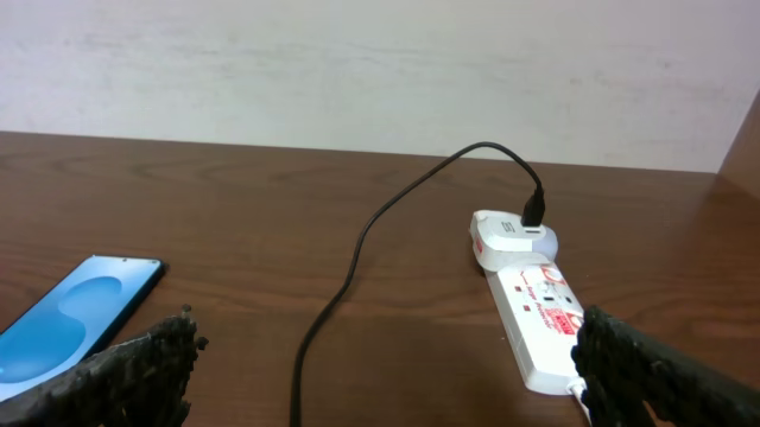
Input: How far off is the phone from the hand's fingertips?
A. 0.497 m
B. 0.298 m
Output: B
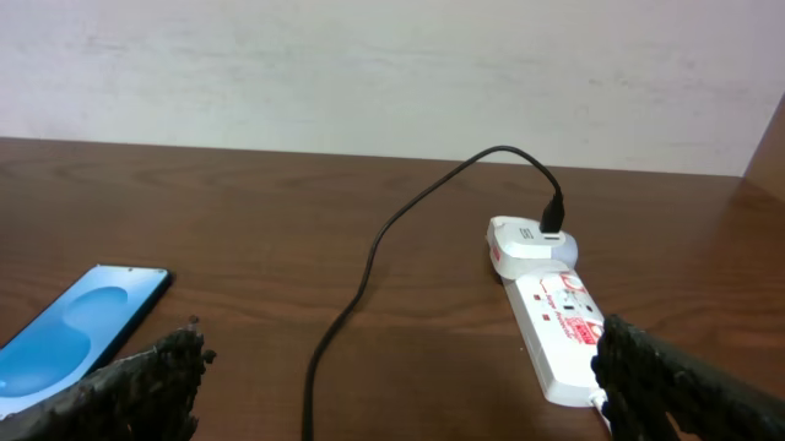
Input: How far off is the phone from the hand's fingertips?
A. 0.298 m
B. 0.420 m
Output: A
